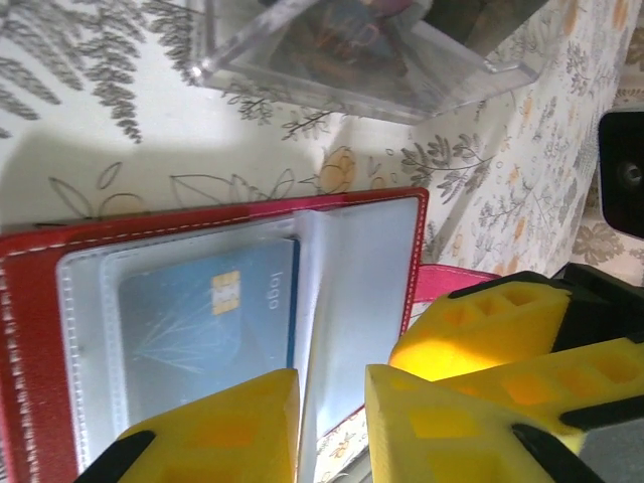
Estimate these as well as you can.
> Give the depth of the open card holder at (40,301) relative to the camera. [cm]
7
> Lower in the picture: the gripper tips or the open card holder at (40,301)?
the gripper tips
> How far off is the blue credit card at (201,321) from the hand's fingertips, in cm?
4
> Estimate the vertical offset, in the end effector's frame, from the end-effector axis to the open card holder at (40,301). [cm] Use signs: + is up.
+3
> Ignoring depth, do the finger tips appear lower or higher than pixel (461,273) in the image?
lower
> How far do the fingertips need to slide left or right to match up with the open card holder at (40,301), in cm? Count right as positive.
-6
